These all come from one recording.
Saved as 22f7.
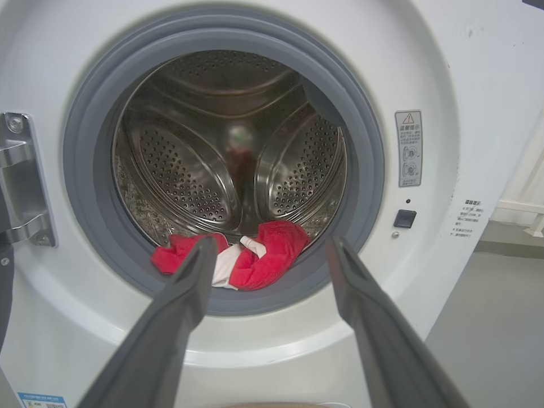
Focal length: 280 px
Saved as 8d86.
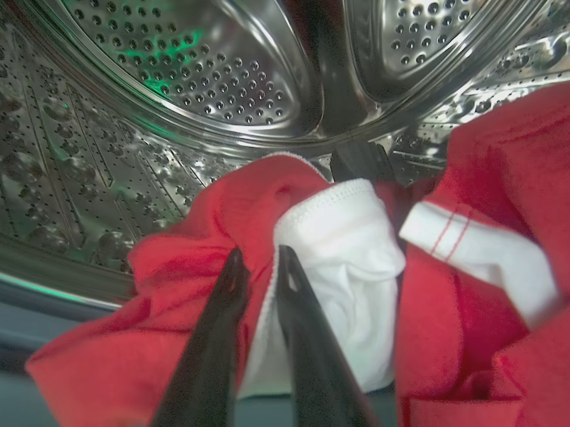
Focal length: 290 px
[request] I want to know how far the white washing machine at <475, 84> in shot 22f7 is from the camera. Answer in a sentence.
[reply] That's 250 mm.
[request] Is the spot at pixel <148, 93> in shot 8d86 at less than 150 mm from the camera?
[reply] no
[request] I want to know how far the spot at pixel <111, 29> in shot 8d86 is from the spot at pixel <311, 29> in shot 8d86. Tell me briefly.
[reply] approx 203 mm
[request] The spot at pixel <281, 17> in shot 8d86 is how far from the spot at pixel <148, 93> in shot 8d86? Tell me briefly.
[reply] Roughly 170 mm in a straight line.
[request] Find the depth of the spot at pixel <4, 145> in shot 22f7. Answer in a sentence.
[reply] It's about 246 mm away.
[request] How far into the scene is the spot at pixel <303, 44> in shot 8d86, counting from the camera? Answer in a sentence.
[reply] It's 303 mm away.
